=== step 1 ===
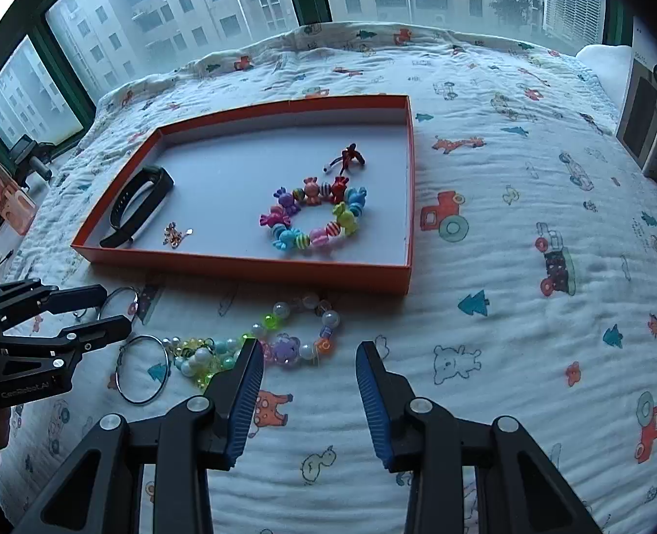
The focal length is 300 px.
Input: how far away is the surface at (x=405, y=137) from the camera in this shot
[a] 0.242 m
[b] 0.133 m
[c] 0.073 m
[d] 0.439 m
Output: a
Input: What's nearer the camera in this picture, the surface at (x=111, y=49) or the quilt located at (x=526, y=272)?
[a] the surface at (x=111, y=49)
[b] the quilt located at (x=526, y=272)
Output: b
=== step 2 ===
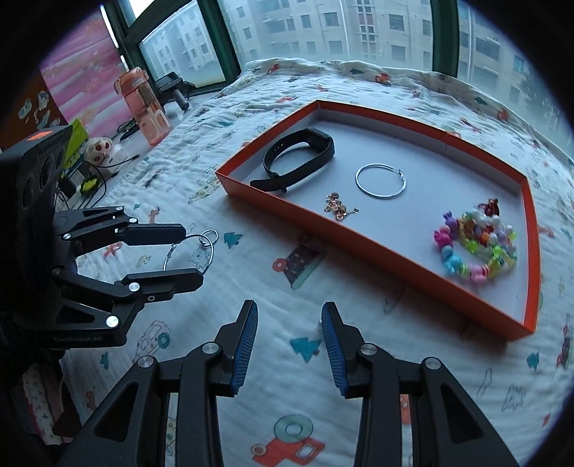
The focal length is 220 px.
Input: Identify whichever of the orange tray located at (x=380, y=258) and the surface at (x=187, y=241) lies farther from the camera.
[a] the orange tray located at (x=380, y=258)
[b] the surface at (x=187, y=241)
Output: b
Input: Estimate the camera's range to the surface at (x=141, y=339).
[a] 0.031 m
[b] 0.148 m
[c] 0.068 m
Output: b
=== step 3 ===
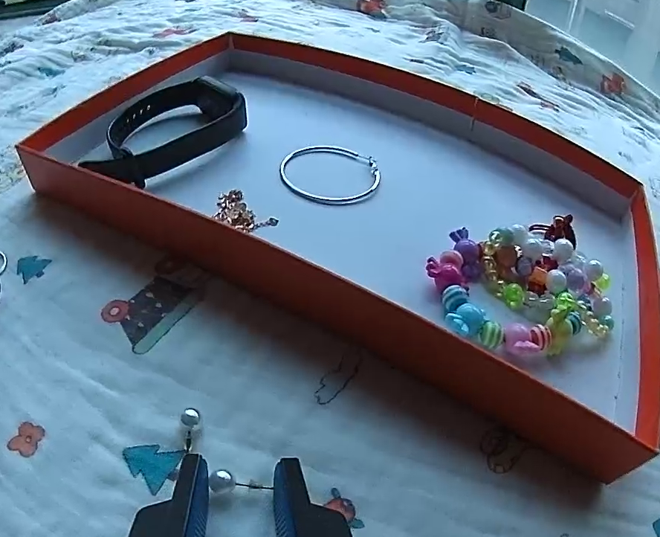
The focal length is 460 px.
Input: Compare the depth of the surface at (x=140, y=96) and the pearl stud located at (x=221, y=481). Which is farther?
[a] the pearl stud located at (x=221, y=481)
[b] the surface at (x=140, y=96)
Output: b
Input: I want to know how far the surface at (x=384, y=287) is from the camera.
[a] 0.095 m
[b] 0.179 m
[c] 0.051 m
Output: b
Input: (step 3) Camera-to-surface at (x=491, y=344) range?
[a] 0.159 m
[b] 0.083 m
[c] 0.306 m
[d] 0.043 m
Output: a
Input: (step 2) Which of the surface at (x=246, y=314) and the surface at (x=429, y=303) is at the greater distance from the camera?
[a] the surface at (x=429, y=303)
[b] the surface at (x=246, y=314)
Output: a
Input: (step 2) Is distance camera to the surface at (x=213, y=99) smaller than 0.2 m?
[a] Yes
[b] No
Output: b
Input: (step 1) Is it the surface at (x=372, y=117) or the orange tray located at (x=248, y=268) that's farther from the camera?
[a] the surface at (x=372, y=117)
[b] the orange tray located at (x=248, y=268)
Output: a
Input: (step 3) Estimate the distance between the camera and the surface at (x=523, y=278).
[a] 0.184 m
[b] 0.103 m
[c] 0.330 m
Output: a
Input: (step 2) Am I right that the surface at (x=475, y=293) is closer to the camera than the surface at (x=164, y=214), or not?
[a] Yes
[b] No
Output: a
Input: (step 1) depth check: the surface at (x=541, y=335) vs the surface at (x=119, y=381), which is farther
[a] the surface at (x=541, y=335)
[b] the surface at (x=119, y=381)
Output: b
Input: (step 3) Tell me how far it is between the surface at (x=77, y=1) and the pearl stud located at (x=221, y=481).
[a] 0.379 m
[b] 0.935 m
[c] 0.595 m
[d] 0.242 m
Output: c
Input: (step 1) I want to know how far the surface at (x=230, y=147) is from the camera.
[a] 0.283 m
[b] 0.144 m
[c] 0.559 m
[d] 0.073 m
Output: a
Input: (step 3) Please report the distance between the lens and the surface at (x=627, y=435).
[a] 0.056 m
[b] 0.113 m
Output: b
